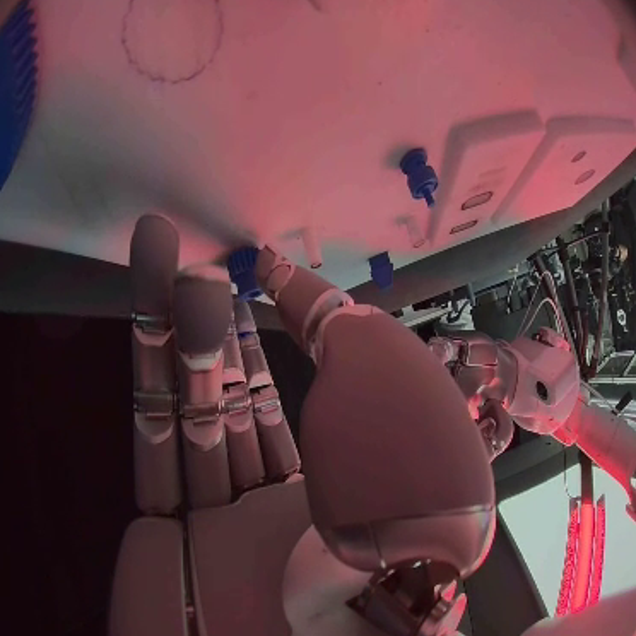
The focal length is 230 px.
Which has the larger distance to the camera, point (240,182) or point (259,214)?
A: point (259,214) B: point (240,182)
A
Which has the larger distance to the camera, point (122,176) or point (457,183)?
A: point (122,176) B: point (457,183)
B
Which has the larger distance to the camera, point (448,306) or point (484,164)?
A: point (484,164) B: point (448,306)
B
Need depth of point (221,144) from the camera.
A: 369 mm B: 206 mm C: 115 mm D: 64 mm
D
